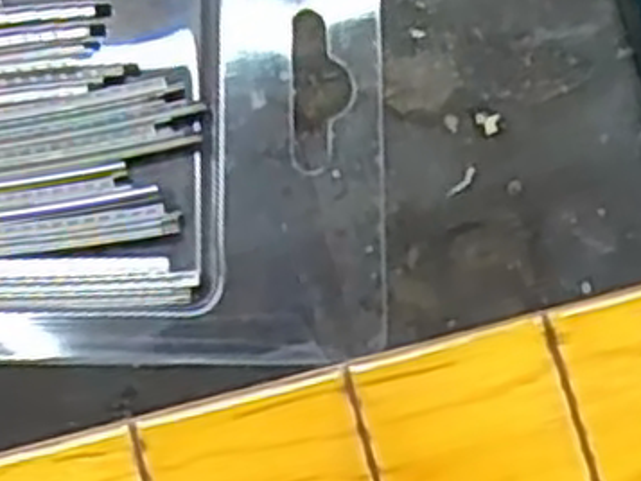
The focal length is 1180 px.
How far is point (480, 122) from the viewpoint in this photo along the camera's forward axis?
0.203 meters

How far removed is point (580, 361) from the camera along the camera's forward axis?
12.5 cm

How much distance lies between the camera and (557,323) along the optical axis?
0.126 metres

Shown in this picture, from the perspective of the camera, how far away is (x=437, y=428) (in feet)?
0.400

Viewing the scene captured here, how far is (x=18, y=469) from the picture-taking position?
115 millimetres

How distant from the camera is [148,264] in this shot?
19.0cm

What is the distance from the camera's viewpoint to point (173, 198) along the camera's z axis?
193 millimetres

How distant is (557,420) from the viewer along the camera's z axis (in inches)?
4.86
